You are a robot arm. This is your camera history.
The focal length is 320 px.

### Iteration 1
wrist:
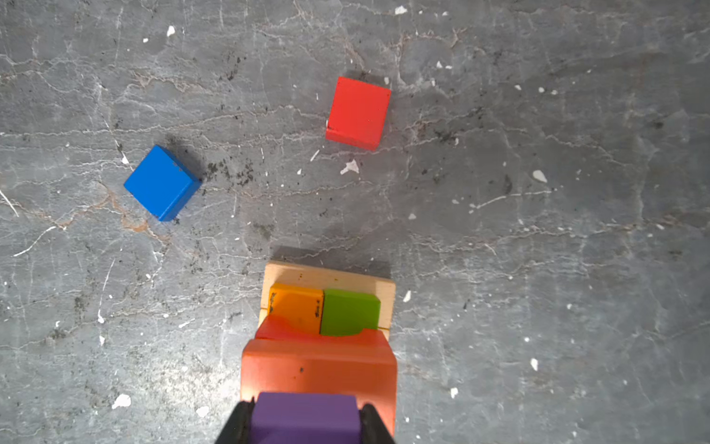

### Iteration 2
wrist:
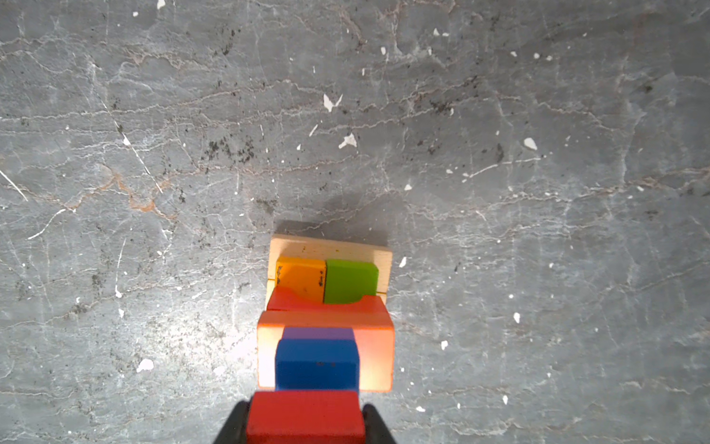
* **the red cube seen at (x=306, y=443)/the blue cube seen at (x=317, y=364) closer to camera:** the red cube
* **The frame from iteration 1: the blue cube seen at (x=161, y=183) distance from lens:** 16.6 centimetres
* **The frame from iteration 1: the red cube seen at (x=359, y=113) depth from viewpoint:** 17.9 centimetres
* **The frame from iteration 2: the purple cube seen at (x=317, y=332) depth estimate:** 12.6 centimetres
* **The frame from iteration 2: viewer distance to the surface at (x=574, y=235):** 22.7 centimetres
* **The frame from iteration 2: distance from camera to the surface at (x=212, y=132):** 18.7 centimetres
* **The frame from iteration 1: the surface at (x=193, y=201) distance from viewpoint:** 18.3 centimetres
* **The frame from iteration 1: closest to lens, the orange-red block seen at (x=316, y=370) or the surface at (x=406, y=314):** the orange-red block seen at (x=316, y=370)
